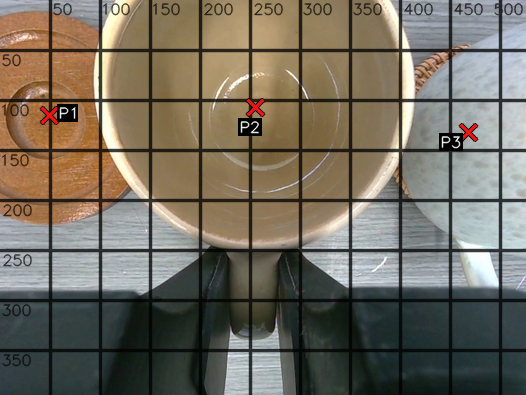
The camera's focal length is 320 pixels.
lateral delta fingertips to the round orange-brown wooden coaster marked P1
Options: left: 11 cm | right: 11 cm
left: 11 cm
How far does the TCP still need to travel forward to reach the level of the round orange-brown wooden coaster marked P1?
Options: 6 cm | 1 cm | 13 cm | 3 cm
6 cm
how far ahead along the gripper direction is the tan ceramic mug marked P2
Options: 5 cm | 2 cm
5 cm
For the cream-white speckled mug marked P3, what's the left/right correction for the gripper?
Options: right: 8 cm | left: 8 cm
right: 8 cm
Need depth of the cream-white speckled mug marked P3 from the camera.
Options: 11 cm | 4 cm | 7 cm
11 cm
